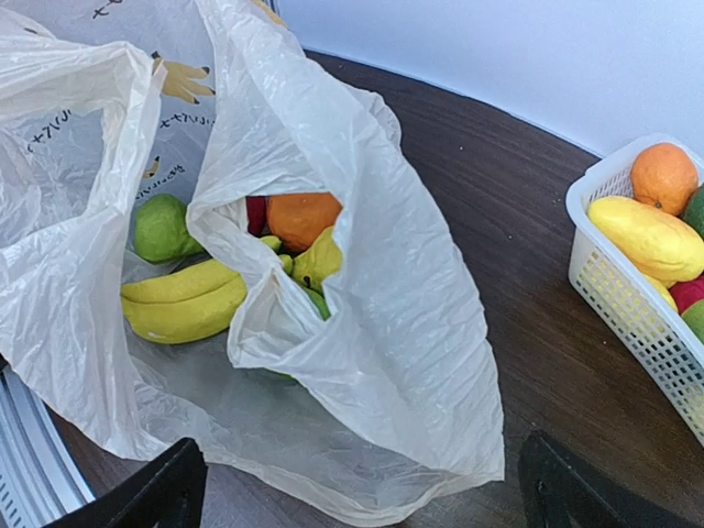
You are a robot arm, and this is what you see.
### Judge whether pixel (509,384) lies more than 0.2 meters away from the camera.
yep

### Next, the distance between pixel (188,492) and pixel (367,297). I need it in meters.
That's roughly 0.077 meters.

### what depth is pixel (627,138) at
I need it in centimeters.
Close to 43.2 centimeters.

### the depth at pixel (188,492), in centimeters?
7.9 centimeters, roughly.

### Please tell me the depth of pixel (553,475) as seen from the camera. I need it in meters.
Roughly 0.071 meters.

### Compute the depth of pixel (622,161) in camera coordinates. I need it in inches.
It's roughly 11.5 inches from the lens.

